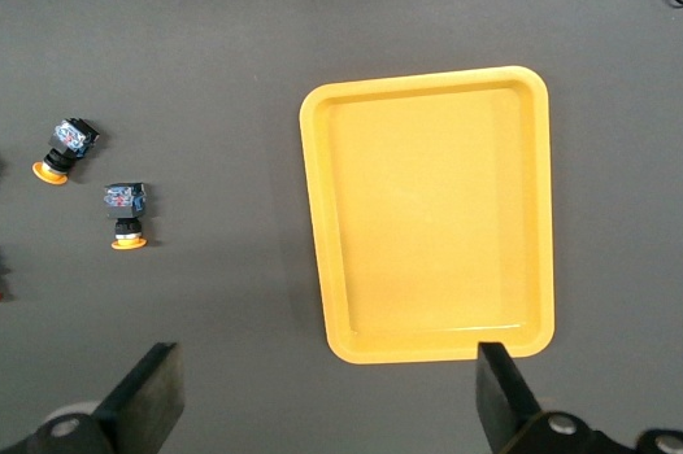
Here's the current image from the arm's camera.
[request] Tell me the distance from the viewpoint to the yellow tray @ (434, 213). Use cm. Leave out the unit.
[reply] 58.7
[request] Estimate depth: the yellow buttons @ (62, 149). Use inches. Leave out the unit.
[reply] 23.4
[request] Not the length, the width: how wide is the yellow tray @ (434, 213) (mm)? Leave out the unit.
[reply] 264
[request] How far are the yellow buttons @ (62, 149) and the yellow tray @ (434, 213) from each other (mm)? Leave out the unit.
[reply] 447
